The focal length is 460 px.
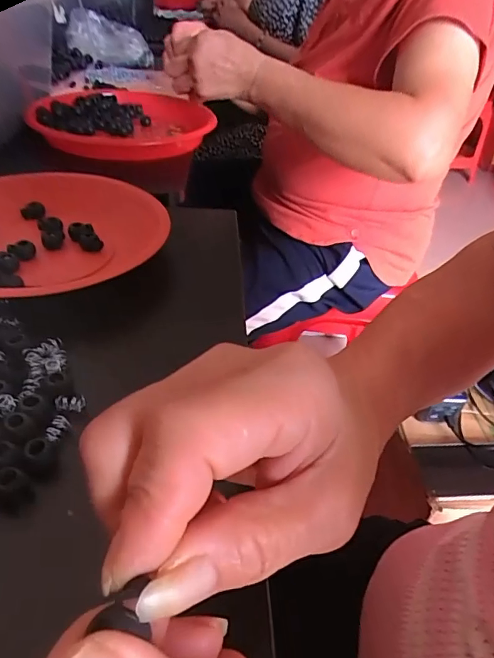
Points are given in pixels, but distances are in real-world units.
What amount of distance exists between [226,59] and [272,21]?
95.2cm

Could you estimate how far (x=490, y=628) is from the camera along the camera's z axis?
22.2cm

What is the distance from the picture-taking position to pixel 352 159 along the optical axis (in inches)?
23.55

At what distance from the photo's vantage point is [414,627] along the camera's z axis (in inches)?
10.26

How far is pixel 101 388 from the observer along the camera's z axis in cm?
29.3

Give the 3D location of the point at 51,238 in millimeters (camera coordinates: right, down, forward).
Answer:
(-157, -73, 373)

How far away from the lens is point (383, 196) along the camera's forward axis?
2.567ft

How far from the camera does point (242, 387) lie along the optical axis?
0.125 meters

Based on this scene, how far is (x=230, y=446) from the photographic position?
0.387 ft

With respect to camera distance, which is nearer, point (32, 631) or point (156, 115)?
point (32, 631)

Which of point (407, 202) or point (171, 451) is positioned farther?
point (407, 202)

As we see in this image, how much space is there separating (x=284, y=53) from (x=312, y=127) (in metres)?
1.082

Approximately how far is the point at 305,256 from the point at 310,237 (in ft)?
0.124

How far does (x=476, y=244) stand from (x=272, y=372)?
273 millimetres

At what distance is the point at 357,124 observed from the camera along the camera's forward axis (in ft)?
1.907

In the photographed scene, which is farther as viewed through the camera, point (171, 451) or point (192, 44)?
point (192, 44)

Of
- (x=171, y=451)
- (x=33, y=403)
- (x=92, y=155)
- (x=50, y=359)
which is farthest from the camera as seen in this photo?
(x=92, y=155)

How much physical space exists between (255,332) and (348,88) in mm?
383

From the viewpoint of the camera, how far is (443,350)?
0.864ft

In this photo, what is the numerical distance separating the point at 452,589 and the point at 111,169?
0.556m

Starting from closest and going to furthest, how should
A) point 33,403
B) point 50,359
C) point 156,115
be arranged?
point 33,403, point 50,359, point 156,115

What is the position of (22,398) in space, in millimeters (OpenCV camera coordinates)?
(-118, 37, 241)

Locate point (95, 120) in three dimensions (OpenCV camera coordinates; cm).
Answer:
(-20.8, -28.5, 63.8)
